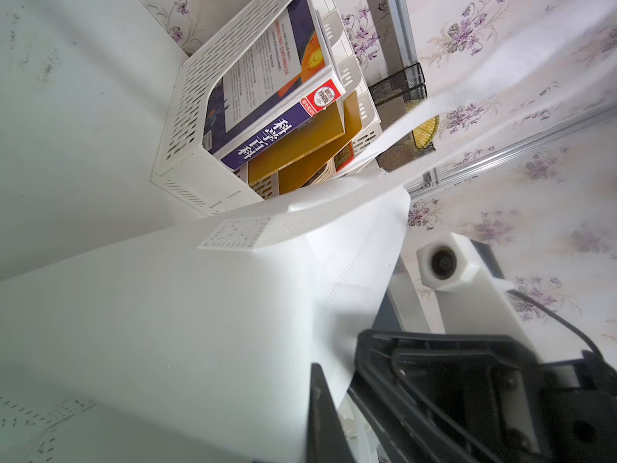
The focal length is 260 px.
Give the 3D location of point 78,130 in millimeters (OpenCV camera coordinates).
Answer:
(-243, -100, 268)

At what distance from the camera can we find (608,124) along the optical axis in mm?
798

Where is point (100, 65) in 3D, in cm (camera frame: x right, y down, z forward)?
(-26.0, -19.4, 31.6)

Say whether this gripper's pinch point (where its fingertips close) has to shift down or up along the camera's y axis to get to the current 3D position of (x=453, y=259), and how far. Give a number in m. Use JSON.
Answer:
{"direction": "up", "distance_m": 0.032}

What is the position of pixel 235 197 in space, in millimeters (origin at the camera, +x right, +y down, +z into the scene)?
(-105, -46, 368)

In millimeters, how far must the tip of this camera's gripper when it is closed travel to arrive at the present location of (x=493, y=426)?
83

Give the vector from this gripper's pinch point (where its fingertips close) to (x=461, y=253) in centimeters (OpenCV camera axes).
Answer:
(9.8, -3.7, 7.0)

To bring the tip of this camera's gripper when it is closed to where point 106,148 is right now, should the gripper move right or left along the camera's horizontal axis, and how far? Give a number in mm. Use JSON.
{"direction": "left", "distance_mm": 228}

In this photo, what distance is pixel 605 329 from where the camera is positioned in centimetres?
66.5

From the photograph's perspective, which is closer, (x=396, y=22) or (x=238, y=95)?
(x=238, y=95)

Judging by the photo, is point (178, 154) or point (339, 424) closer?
point (339, 424)

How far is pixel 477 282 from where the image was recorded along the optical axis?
16.0 cm

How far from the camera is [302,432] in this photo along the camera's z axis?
6.9 centimetres

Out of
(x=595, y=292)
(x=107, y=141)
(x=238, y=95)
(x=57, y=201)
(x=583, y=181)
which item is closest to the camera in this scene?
(x=57, y=201)

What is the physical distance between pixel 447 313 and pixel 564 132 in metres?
1.010

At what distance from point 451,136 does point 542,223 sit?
36.6 cm

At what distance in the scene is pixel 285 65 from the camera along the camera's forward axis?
1.019 feet

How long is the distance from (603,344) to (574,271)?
0.572 feet

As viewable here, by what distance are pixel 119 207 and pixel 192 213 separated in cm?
9.8

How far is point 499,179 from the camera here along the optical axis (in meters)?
0.885

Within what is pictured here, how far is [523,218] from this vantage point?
2.688ft

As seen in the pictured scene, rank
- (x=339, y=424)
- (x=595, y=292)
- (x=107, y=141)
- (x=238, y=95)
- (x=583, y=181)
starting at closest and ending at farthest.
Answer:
(x=339, y=424)
(x=107, y=141)
(x=238, y=95)
(x=595, y=292)
(x=583, y=181)

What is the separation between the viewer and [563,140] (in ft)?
2.745

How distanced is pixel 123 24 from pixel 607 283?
3.848 ft

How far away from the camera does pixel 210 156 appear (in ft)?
1.010

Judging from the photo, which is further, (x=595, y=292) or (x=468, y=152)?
(x=468, y=152)

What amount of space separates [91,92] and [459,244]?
1.323 ft
